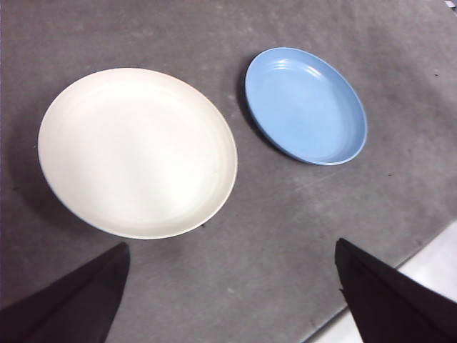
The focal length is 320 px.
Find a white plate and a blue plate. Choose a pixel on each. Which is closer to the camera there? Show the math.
White plate: pixel (137, 150), depth ~ 36.2 cm
Blue plate: pixel (305, 106), depth ~ 49.0 cm
Depths: 36.2 < 49.0
Closer to the camera: white plate
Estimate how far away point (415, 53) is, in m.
0.693
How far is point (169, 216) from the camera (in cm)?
34.3
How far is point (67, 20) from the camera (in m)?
0.401
